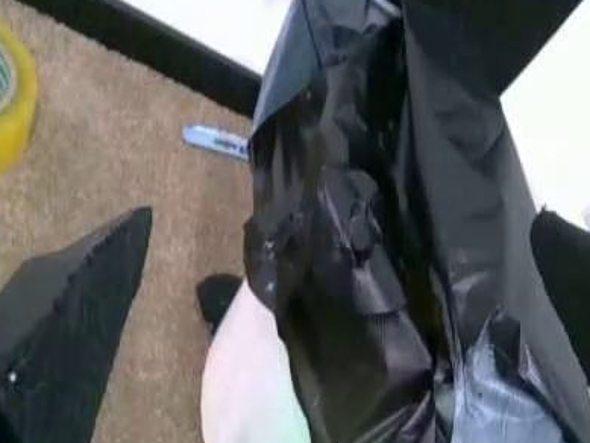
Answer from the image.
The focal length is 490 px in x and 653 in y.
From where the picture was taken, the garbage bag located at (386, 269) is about 23.9cm away.
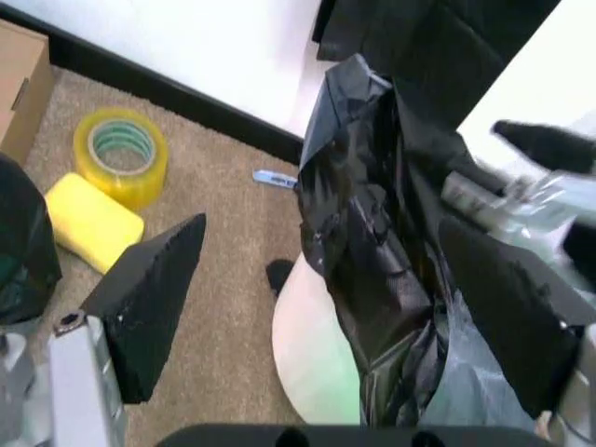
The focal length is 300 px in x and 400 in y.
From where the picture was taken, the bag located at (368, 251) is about 23.8cm away.
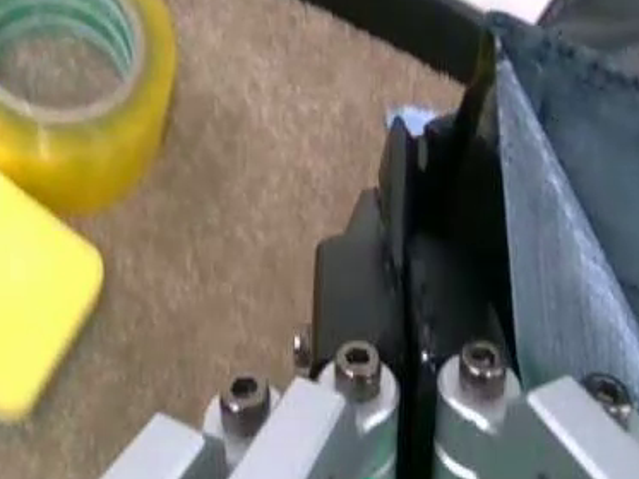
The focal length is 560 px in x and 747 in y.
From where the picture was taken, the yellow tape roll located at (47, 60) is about 32.8cm away.
